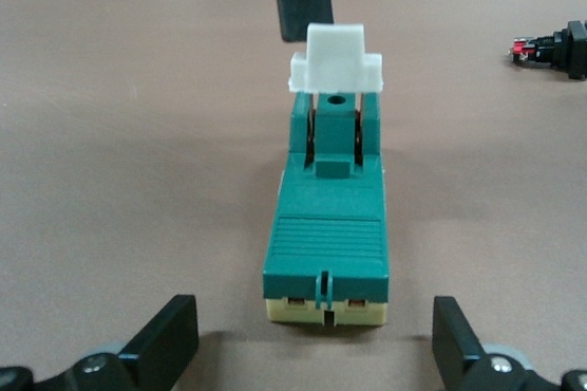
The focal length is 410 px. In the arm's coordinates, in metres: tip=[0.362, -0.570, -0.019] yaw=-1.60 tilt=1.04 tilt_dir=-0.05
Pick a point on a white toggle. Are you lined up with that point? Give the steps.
White toggle: pixel (335, 61)
Spot straight below the gripper: (315, 321)
Gap right in the image ≈ 0.009 m
Gap up in the image ≈ 0.074 m
Image right, in the arm's axes = (cos(yaw), sin(yaw)) = (cos(-1.60), sin(-1.60)) = (-0.029, -1.000)
Image up, in the arm's axes = (-sin(yaw), cos(yaw)) = (1.000, -0.029)
Move = gap right · image right + gap up · image up = 0.009 · (-0.029, -1.000) + 0.074 · (1.000, -0.029) = (0.074, -0.011) m
Target = tip + move = (0.362, -0.570) + (0.074, -0.011) = (0.436, -0.581) m
Length of the move = √(0.074² + (-0.011)²) = 0.075 m
Lined up (within 0.02 m)? 0.075 ≥ 0.02, so no
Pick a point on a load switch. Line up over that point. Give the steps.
Load switch: pixel (324, 224)
Spot straight below the gripper: (315, 321)
Gap right in the image ≈ 0.005 m
Gap up in the image ≈ 0.016 m
Image right, in the arm's axes = (cos(yaw), sin(yaw)) = (cos(-1.60), sin(-1.60)) = (-0.029, -1.000)
Image up, in the arm's axes = (-sin(yaw), cos(yaw)) = (1.000, -0.029)
Move = gap right · image right + gap up · image up = 0.005 · (-0.029, -1.000) + 0.016 · (1.000, -0.029) = (0.016, -0.005) m
Target = tip + move = (0.362, -0.570) + (0.016, -0.005) = (0.378, -0.575) m
Length of the move = √(0.016² + (-0.005)²) = 0.017 m
Lined up before the move (within 0.02 m)? 0.017 < 0.02, so yes
